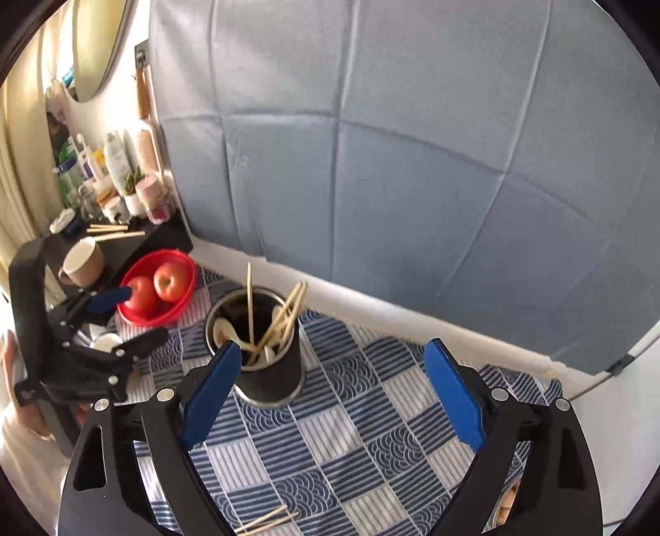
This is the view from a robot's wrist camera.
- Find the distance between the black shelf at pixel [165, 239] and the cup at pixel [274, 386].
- Best guess: 45 cm.
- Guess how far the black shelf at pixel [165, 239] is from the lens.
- Depth: 51 cm.
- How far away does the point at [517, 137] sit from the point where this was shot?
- That's 19 cm.
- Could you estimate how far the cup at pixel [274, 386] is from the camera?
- Close to 28 cm.
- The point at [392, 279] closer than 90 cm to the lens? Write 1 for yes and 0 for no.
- 1
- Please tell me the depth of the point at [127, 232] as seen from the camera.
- The camera is 47 cm from the point at [127, 232].
